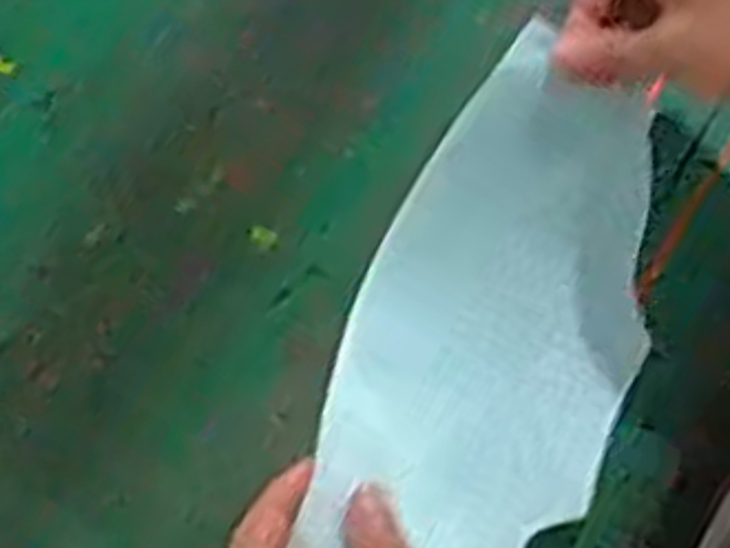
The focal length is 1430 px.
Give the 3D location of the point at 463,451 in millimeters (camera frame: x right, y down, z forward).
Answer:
(42, 75, 617)

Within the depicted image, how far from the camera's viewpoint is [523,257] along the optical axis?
2.128 feet

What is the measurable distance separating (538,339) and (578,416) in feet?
0.13

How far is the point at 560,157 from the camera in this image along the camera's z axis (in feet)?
2.15

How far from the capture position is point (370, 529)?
1.910 feet

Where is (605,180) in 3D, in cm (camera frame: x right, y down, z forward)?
(11.4, -4.4, 67.4)

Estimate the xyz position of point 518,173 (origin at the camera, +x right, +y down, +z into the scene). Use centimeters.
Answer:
(6.9, -4.5, 64.2)

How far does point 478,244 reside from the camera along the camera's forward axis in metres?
0.63

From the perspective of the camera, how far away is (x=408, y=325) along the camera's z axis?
0.61 meters

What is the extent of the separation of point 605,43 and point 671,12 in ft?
0.12

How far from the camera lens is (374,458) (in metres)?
0.59

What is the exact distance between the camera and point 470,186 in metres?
0.63

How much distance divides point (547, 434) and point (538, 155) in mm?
125

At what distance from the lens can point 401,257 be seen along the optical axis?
61.5cm

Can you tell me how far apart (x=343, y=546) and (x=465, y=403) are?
0.09 meters

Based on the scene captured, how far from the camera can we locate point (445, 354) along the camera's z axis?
0.62m
